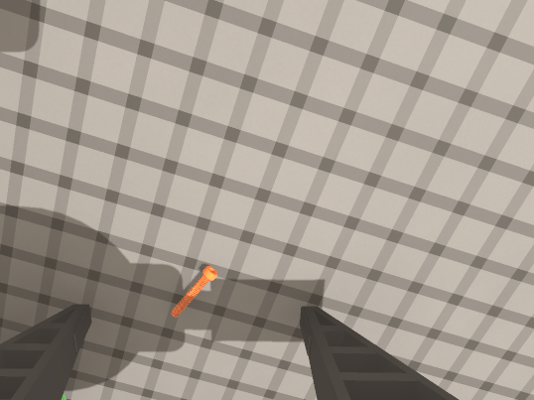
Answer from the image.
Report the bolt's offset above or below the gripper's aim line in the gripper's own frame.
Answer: 1.0 centimetres up
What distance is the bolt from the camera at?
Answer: 14.7 centimetres
